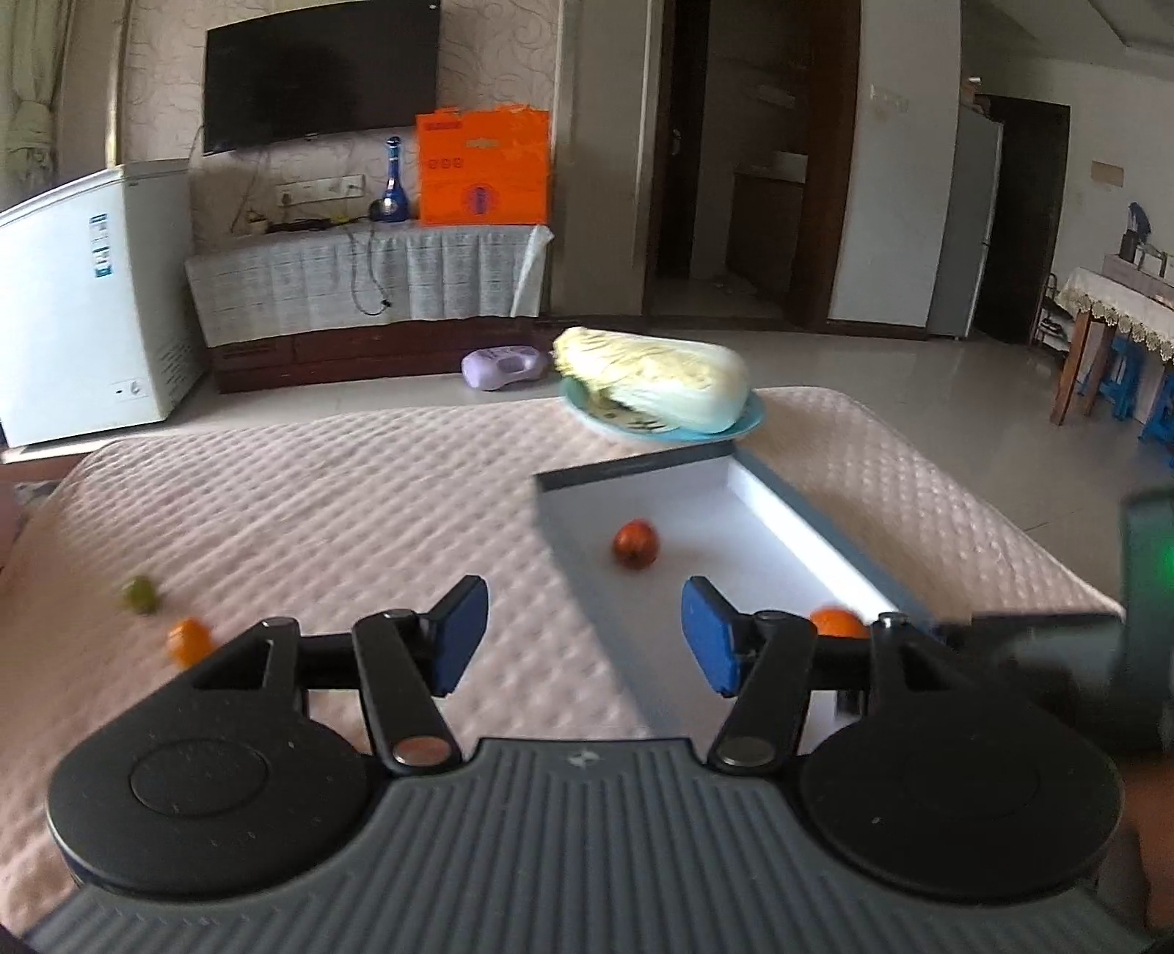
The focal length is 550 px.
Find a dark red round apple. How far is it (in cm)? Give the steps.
Location: (637, 544)
Endpoints: (619, 562), (653, 528)
Apparent span = sqrt((653 - 619)^2 + (562 - 528)^2) = 48 px
Real span: about 3.2 cm
Depth = focal length * real span / apparent span = 550 * 3.2 / 48 = 36.7 cm
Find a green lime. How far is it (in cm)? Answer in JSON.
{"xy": [140, 597], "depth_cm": 26.9}
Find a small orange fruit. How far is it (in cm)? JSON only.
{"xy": [189, 641], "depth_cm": 24.3}
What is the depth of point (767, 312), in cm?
280.5
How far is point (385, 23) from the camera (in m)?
1.38
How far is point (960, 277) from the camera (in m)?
2.63
